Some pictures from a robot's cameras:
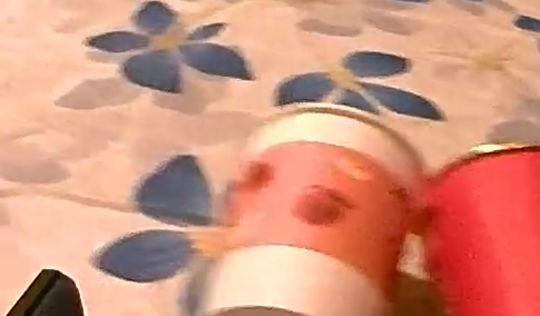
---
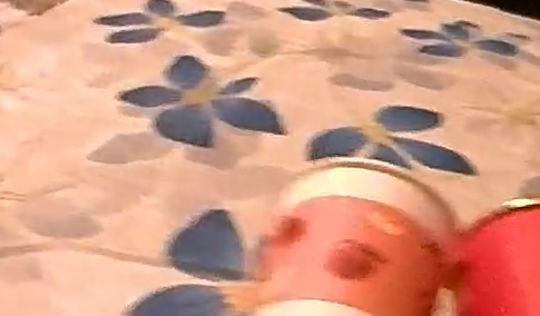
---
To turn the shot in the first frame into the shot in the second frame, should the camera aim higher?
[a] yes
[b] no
a
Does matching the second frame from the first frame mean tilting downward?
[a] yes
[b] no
b
